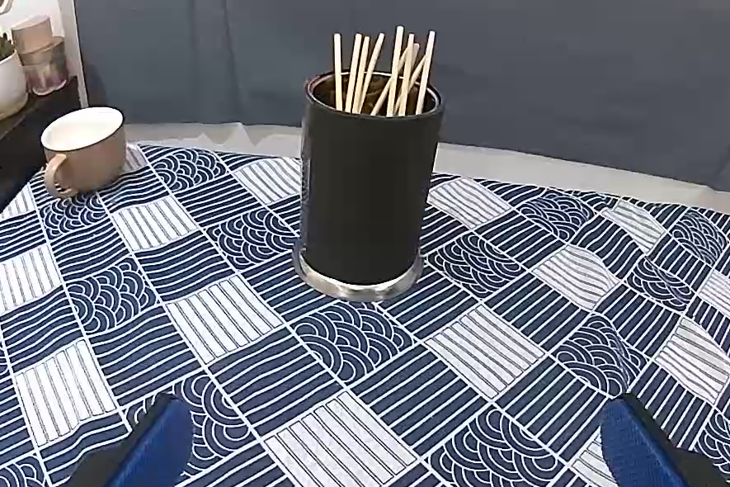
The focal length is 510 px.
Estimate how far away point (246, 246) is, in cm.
46.4
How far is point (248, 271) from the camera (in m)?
0.438
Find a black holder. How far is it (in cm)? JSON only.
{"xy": [365, 167], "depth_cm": 35.4}
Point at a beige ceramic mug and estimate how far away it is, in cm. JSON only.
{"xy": [87, 141], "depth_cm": 46.9}
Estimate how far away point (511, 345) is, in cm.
40.8
